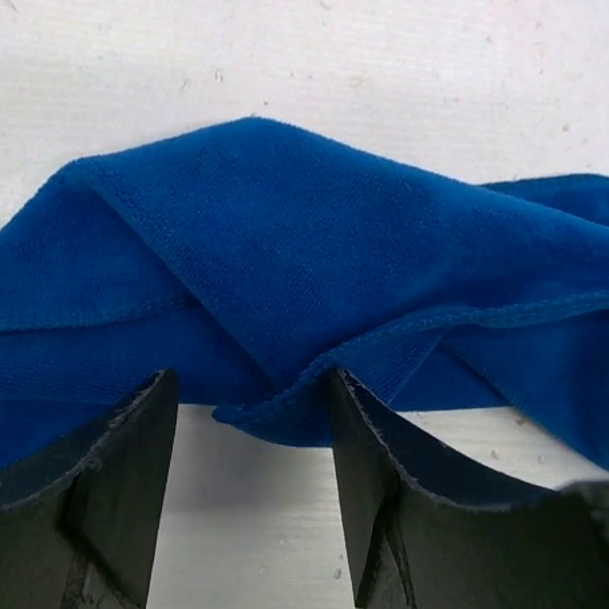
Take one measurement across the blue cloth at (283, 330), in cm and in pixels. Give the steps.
Real size ≈ 9.7 cm
Edge pixels: (283, 442), (285, 125)
Apparent size = sqrt((285 - 283)^2 + (442 - 125)^2) = 317 px
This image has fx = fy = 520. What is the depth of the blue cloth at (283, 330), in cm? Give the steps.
Distance from the camera = focal length * real size / apparent size = 520 * 9.7 / 317 = 15.9 cm
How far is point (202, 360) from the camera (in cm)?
15.9
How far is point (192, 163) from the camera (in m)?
0.153
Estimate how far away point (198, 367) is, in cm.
15.9
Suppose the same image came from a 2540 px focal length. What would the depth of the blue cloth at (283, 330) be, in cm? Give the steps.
Distance from the camera = focal length * real size / apparent size = 2540 * 9.7 / 317 = 77.7 cm
